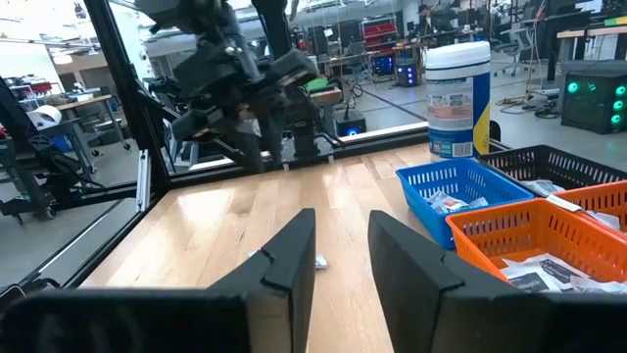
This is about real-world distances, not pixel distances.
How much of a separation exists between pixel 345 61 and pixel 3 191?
12.556 ft

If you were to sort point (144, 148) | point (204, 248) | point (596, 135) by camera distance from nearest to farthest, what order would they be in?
point (204, 248) < point (144, 148) < point (596, 135)

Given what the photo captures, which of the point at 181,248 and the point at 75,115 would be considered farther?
the point at 75,115

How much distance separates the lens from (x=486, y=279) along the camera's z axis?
6.2 cm

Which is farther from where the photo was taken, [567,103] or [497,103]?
[497,103]

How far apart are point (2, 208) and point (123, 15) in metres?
2.617

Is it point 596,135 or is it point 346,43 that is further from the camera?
point 346,43

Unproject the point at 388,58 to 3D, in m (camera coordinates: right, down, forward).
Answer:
(1.043, -1.666, 4.417)

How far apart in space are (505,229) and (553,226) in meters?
0.046

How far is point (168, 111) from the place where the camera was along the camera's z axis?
68.4 cm

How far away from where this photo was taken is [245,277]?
6.2 cm

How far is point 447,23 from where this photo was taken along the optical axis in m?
4.095

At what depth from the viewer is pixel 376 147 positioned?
769 mm

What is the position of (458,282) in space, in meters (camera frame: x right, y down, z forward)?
(0.028, 0.020, 0.060)

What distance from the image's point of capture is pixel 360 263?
398mm

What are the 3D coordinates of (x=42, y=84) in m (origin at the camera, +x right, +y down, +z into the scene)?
(-3.120, -1.071, 3.616)

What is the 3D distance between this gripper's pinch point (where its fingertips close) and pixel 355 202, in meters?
0.451

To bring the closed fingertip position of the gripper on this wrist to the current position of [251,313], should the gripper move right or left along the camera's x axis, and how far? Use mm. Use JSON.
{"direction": "left", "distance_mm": 17}

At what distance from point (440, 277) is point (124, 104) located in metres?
0.721

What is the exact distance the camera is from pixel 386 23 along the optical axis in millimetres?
4265

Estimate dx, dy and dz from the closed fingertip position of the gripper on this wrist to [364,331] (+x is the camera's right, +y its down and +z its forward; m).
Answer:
(0.038, 0.128, 0.192)

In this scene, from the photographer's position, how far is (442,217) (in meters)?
0.362

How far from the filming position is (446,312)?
0.056 meters

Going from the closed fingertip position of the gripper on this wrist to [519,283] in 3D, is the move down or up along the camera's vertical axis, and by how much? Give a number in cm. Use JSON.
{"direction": "down", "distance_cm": 8.2}

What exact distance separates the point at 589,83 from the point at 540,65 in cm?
111.3

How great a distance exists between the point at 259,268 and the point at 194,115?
1.116ft

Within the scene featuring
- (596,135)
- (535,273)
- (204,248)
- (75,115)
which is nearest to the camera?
(535,273)
